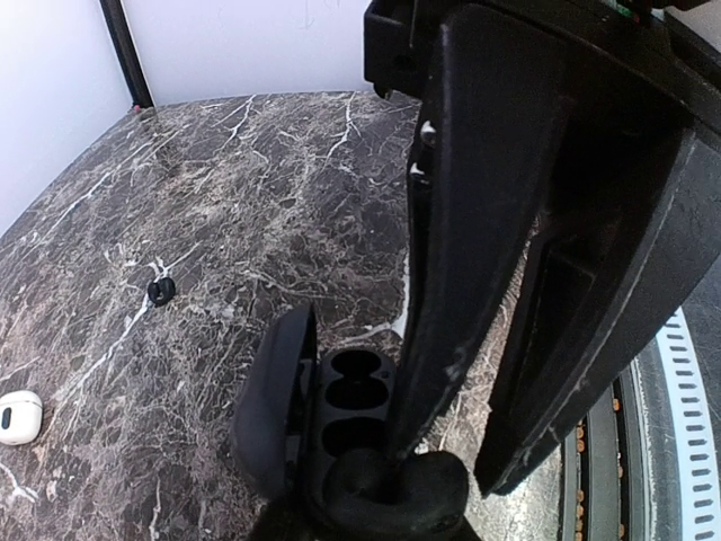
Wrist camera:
1. Does the spot at column 384, row 302 or the spot at column 437, row 364 sit farther from the camera?
The spot at column 384, row 302
2. Compute the depth difference, the spot at column 135, row 477 minus the spot at column 526, row 380. A rough figure will do. Say it as you would aloud.
Thirteen centimetres
3. how far is it the spot at column 437, row 364 to the spot at column 526, row 380
A rough figure will do. Say it as you would aloud.
Three centimetres
4. the depth at the spot at column 304, row 505? A rough figure will do. Say it as you would aloud.
Seven centimetres
5. how far away is the spot at column 242, row 90 from the camera in this shot
A rough figure will do. Say it as you would aloud.
Sixty-eight centimetres
6. What depth would a depth sensor at the camera report for the spot at column 309, row 159? A rough figure will do. Say it as you would aloud.
Forty-three centimetres
7. What is the Euclidean distance between the spot at column 384, row 302 and the spot at column 304, row 505? A rough figure will do. Say it as you would aloud.
Twenty-two centimetres
